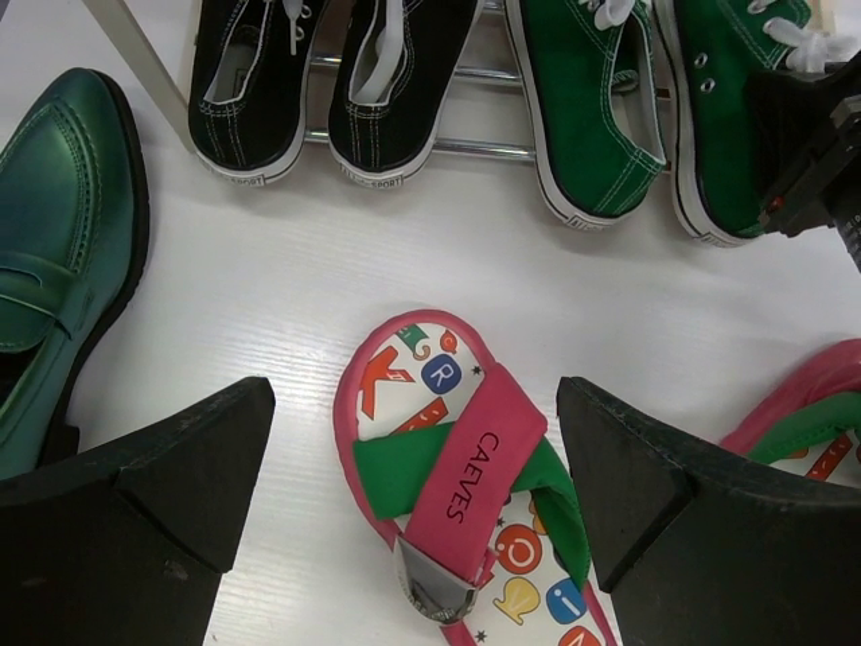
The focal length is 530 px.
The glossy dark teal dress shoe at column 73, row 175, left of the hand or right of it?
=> left
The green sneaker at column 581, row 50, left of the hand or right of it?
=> right
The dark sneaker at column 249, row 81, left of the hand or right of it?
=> left
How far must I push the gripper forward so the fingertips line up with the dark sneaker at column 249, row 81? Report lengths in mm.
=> approximately 198 millimeters
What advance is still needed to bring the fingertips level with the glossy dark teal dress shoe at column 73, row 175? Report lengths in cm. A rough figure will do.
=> approximately 17 centimeters
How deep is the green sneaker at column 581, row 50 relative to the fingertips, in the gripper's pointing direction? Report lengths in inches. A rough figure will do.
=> approximately 10 inches
